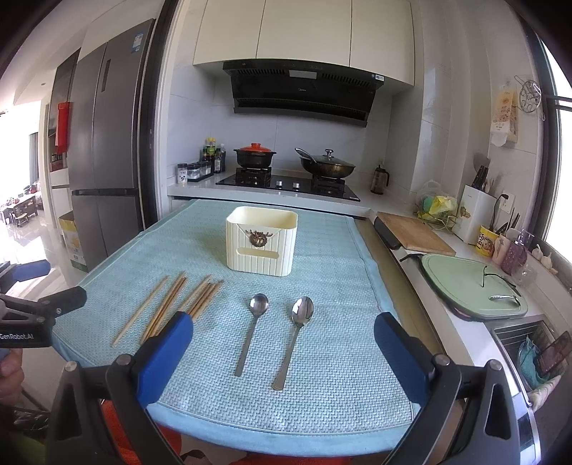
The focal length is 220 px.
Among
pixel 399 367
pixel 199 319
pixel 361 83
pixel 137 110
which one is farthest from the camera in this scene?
pixel 361 83

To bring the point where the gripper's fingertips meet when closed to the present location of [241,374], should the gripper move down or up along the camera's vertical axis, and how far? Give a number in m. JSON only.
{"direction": "down", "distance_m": 0.154}

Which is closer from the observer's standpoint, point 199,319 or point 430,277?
point 199,319

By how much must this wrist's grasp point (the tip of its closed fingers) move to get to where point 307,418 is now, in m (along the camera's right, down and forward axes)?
(0.033, 0.194, 0.099)

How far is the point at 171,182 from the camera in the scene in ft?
3.439

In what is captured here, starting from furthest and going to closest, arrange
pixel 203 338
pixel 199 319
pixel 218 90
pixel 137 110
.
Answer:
1. pixel 218 90
2. pixel 137 110
3. pixel 199 319
4. pixel 203 338

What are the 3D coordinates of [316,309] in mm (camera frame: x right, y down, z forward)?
(70, 127, 436)

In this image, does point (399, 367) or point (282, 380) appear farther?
point (282, 380)

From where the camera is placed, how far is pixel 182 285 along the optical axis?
1.481 feet

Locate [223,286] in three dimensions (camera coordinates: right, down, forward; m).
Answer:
(-0.132, 0.086, 0.472)

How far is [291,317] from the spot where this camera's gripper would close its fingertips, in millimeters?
300

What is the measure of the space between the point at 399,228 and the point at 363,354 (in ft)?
1.691

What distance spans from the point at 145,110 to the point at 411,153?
1376 mm

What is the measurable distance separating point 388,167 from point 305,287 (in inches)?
46.75

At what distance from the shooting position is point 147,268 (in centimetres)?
49.3

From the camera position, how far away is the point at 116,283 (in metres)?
0.415

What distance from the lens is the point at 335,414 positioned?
0.770 feet

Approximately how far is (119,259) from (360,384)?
0.656 m

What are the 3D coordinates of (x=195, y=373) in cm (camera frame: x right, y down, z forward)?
(-13.1, 19.0, 27.2)

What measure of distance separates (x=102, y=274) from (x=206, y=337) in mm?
364

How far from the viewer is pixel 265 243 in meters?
0.485

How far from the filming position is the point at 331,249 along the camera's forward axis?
2.256 feet

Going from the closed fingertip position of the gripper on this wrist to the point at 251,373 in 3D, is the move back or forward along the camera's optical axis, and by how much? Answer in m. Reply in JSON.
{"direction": "forward", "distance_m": 0.162}

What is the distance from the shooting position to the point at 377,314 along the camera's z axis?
43.0cm

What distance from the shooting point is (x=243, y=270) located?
1.728 feet

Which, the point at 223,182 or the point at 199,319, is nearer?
the point at 199,319

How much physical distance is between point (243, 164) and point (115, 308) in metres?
1.041
